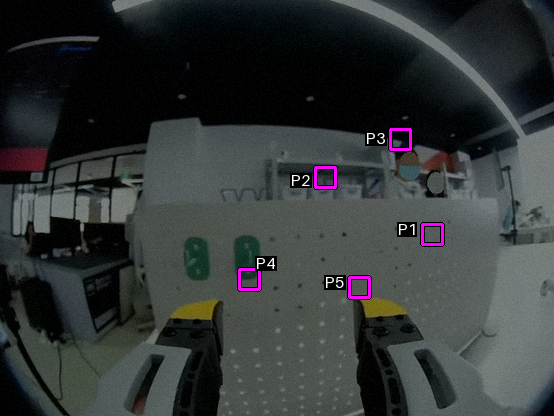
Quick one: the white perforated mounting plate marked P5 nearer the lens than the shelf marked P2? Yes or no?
Yes
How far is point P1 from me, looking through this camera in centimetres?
The z-distance from the camera to point P1 is 23.4 cm.
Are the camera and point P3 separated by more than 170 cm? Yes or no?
Yes
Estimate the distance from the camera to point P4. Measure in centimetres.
The distance from the camera to point P4 comes out to 19.5 cm.
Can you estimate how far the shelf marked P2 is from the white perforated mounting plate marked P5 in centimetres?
Taking depth into account, the white perforated mounting plate marked P5 and the shelf marked P2 are 273.2 cm apart.
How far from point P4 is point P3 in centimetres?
As the crow flies, point P3 to point P4 is 398.6 cm.
